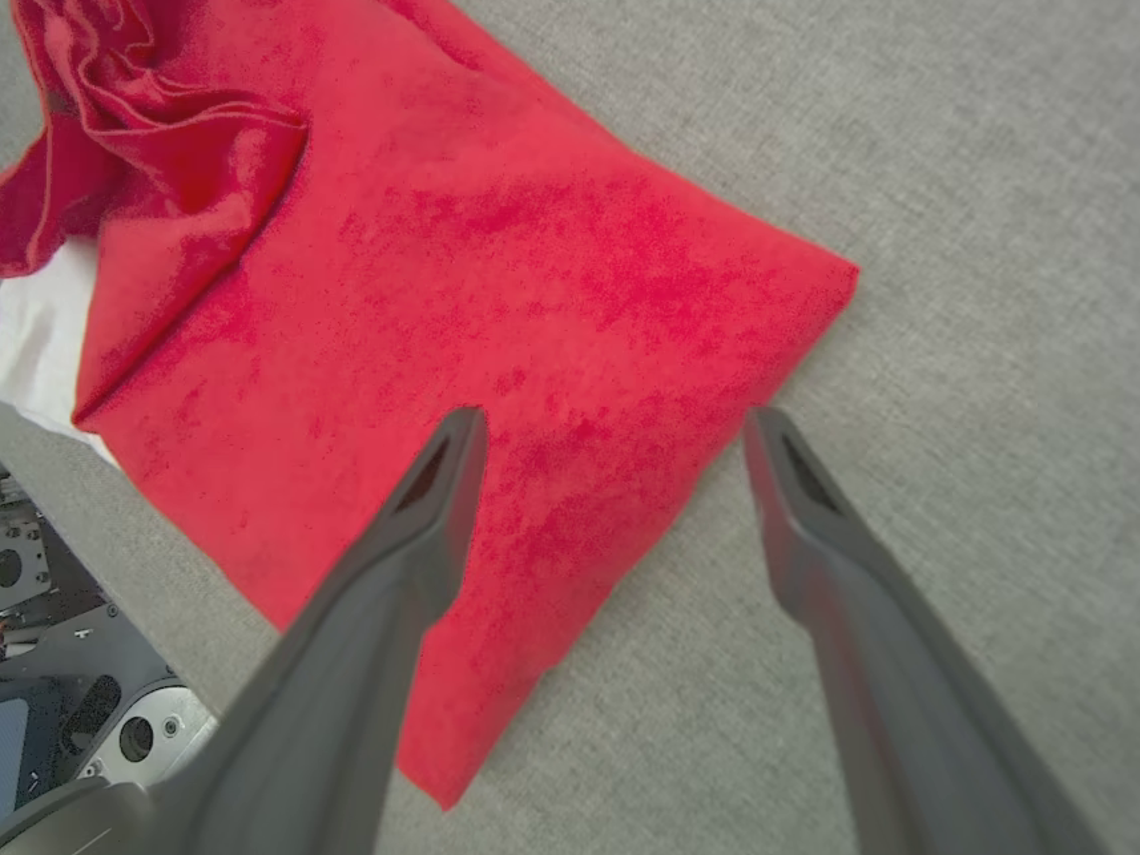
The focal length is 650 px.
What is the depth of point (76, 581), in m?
0.438
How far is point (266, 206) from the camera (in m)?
0.164
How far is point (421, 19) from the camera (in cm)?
17.8
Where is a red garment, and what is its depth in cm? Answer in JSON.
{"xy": [452, 277], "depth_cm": 16.0}
